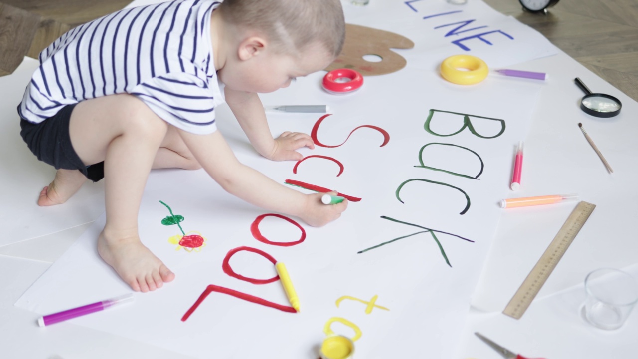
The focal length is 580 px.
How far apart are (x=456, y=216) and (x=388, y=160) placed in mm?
188

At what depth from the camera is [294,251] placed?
0.90 m

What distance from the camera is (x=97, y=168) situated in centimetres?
97

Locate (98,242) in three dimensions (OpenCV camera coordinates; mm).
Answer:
(-344, 98, 903)

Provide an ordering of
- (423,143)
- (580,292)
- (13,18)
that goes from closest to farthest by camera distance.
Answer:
(580,292) → (423,143) → (13,18)

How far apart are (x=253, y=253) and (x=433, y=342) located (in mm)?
308

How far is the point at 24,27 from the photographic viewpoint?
1.60m

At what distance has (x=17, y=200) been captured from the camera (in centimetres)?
103

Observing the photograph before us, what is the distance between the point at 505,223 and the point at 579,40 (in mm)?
795

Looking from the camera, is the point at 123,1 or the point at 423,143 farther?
the point at 123,1

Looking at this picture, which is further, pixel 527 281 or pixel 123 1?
pixel 123 1

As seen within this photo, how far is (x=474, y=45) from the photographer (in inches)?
56.5

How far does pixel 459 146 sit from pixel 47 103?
0.73 meters

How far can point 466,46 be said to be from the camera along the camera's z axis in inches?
56.5

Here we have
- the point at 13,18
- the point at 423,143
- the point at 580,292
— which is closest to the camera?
the point at 580,292

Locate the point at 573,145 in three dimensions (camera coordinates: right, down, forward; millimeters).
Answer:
(490, -66, 1113)

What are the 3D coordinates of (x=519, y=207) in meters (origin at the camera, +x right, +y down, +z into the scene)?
(0.34, 0.05, 0.97)

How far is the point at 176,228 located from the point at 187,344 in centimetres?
25

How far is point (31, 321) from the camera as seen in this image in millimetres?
804

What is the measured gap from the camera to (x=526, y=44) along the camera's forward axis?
4.73 feet

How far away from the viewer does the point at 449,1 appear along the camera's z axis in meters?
1.65

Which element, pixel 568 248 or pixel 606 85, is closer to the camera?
pixel 568 248

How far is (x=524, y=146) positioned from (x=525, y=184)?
12 centimetres
